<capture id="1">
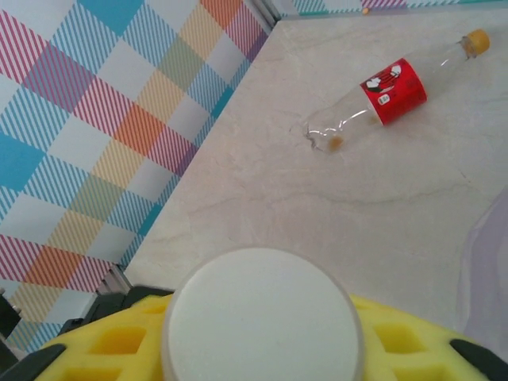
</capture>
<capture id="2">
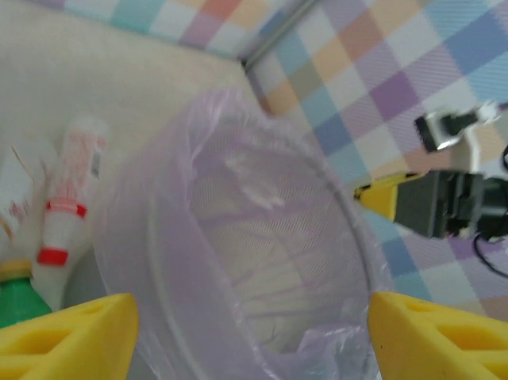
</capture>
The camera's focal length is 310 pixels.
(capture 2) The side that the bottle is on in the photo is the left.
